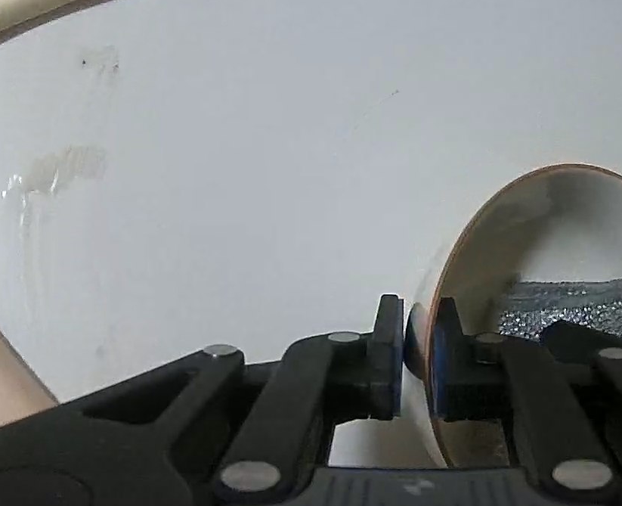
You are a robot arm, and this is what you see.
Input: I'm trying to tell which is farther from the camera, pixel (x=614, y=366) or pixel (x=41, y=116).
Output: Pixel (x=41, y=116) is further away.
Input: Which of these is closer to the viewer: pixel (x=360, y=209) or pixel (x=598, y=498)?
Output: Looks like pixel (x=598, y=498).
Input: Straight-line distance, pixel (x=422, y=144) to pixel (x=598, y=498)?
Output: ~6.8 in
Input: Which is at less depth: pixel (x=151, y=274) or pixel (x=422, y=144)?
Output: Should be pixel (x=151, y=274).
